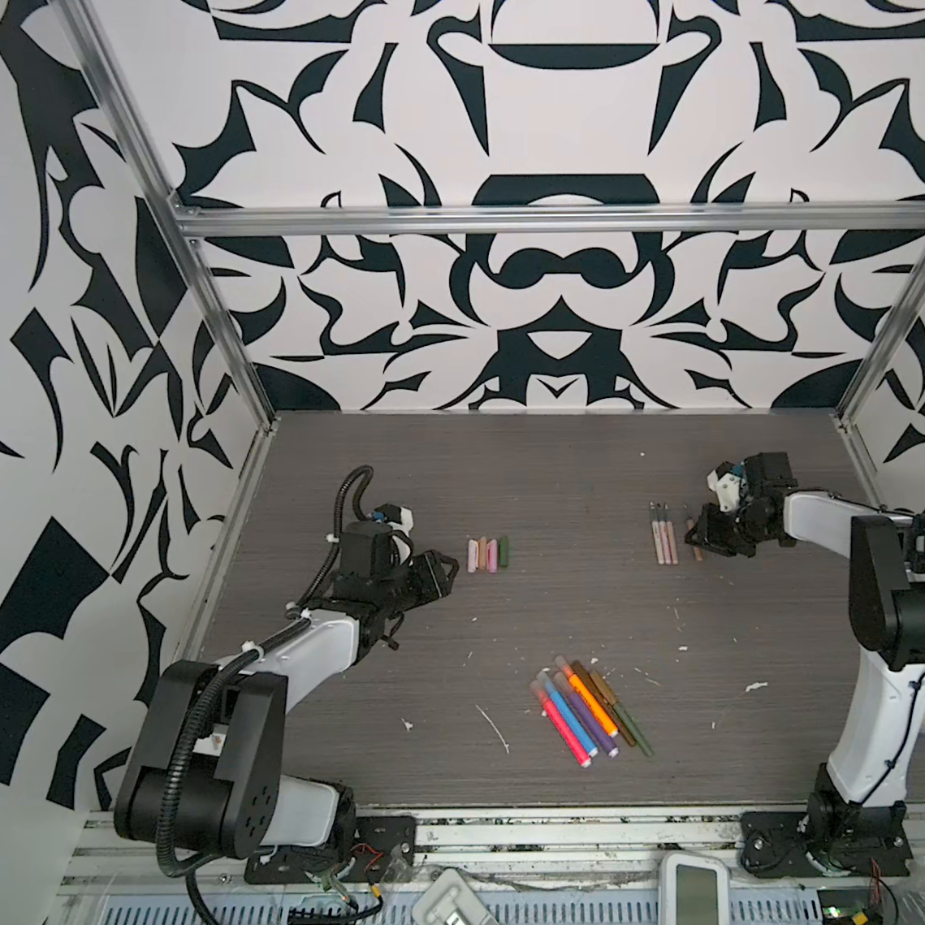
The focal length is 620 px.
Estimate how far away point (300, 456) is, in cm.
121.8
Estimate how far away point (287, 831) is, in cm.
57.0
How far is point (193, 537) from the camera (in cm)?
102.2
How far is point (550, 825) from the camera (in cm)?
78.0
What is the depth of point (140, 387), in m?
0.900
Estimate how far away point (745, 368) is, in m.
1.200
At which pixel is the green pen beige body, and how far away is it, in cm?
(656, 528), 104.6 cm
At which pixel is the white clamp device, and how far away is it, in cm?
(450, 902), 70.0 cm
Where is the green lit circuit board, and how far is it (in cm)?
(851, 922), 71.1 cm
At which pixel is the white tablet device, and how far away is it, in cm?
(695, 888), 68.8 cm
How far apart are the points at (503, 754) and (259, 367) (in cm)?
84.2
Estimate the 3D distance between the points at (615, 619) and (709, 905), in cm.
37.5
